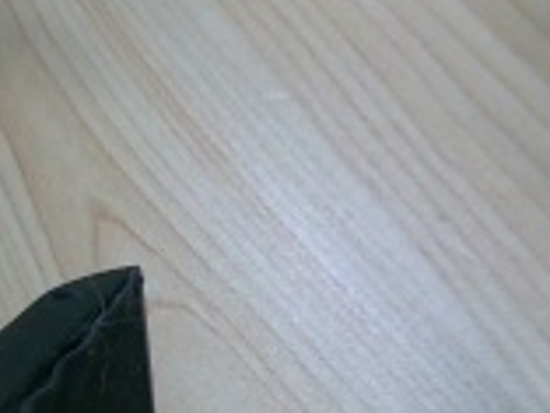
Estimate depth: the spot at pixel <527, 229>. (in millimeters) The depth is 167 mm.
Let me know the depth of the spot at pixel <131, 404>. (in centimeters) About 9.3 cm from the camera.
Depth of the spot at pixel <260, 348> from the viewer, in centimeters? 16.2 cm.
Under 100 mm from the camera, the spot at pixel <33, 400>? yes
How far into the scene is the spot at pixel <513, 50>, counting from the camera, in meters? Close to 0.195 m.
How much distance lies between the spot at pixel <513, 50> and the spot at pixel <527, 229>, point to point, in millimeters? Best guess: 54 mm.
